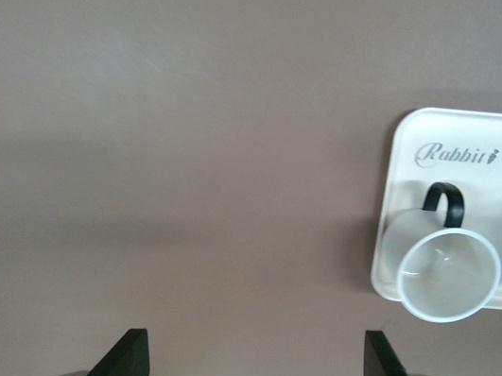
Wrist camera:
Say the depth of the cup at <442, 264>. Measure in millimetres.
About 426 millimetres.

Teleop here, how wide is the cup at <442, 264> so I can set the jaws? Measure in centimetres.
About 8.6 centimetres.

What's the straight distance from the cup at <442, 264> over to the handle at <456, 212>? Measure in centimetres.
About 11.7 centimetres.

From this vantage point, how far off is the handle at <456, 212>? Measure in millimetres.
About 331 millimetres.

